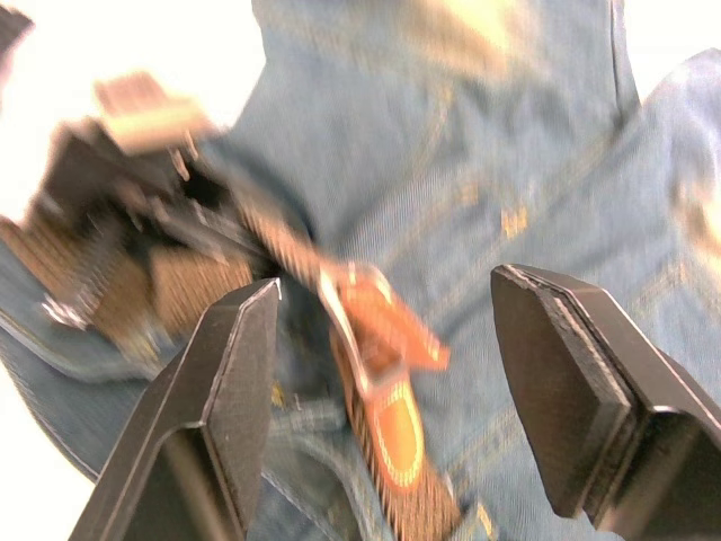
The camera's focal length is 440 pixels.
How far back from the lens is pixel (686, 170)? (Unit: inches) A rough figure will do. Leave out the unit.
12

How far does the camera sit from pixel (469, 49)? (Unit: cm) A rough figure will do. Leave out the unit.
30

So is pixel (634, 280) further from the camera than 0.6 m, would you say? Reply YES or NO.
NO

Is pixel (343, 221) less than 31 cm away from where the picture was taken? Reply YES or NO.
YES

